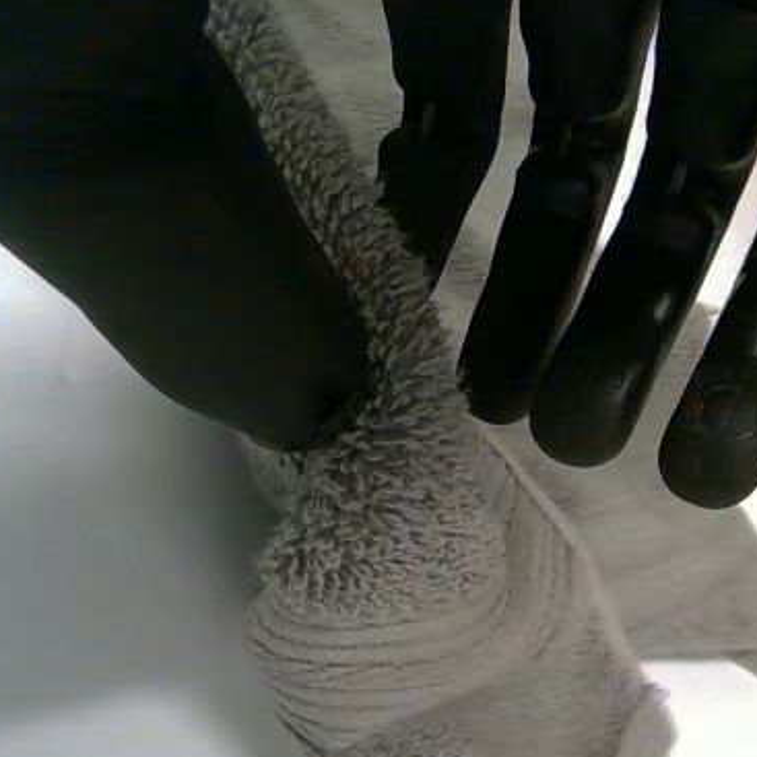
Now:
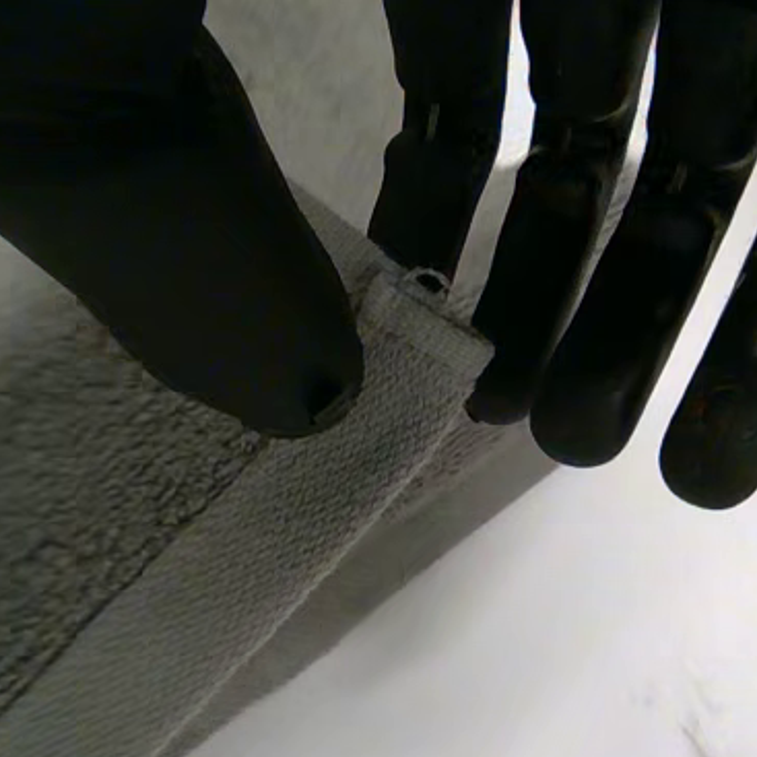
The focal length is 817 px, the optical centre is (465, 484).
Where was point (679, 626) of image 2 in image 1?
out of view
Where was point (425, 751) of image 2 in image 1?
out of view
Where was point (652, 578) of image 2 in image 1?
out of view
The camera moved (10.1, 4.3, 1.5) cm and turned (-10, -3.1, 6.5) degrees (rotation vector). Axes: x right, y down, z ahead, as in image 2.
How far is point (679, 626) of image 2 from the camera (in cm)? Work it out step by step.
Match in image 1: out of view, so can't triangulate
Depth ≈ 30.6 cm
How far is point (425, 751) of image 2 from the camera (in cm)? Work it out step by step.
Match in image 1: out of view, so can't triangulate
Depth ≈ 22.3 cm
